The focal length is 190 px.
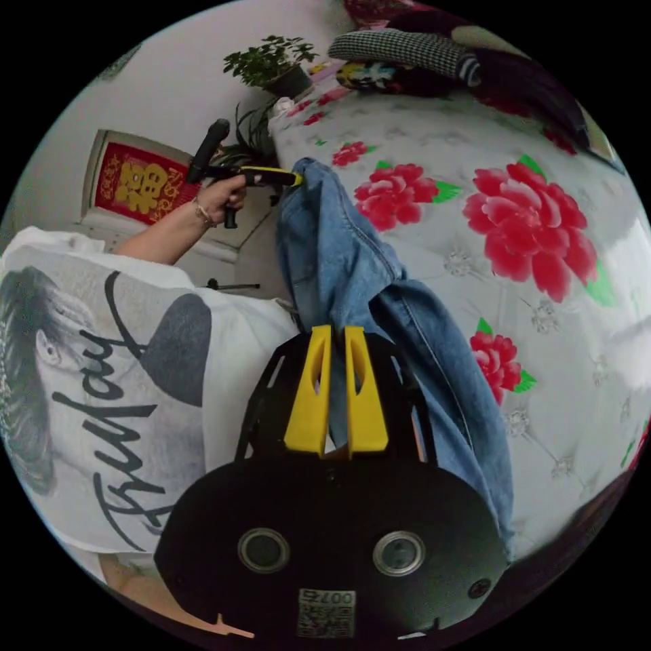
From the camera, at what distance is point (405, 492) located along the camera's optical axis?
0.040 metres

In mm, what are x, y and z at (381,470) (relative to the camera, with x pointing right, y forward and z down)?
(15, 46, 40)

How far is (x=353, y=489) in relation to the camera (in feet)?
0.137

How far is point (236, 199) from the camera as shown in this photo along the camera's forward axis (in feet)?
0.817

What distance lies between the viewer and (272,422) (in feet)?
0.219

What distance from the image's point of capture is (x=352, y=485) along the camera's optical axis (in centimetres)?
4.3

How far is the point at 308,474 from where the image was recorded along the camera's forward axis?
0.046m

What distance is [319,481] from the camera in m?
0.044

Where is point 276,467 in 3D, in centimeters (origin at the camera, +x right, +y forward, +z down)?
(-1.5, 4.7, 4.0)

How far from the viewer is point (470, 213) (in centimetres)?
17.6

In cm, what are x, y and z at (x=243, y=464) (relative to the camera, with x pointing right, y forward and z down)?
(-2.6, 4.8, 4.1)

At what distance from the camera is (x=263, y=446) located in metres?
0.059
